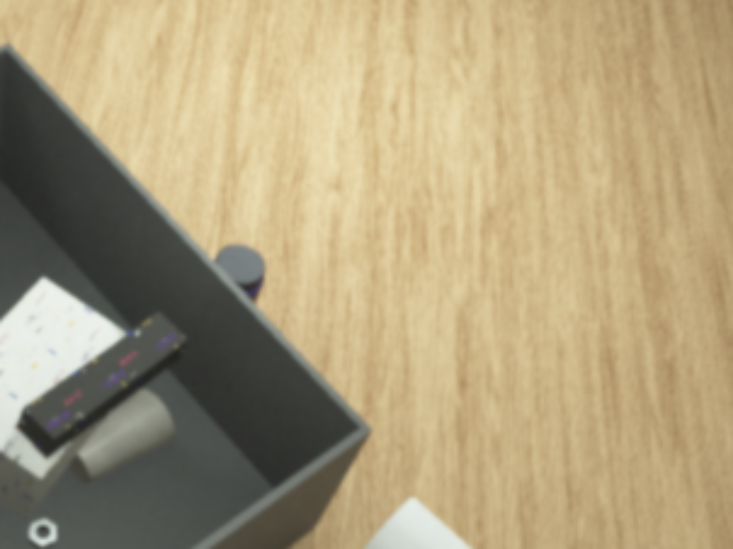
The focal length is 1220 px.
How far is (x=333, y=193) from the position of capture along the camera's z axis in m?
1.642

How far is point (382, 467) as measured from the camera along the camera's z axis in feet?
4.607

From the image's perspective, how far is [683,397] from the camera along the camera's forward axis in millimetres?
1599

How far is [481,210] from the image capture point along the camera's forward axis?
170.1 cm

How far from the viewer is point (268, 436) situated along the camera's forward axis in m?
1.298

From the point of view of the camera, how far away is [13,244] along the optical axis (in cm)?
143.9

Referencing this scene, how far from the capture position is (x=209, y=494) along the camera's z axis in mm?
1315

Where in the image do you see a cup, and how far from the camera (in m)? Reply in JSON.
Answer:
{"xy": [124, 436], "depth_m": 1.262}

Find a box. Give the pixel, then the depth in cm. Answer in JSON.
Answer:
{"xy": [100, 385], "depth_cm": 114.9}

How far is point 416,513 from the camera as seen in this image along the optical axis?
3.172ft
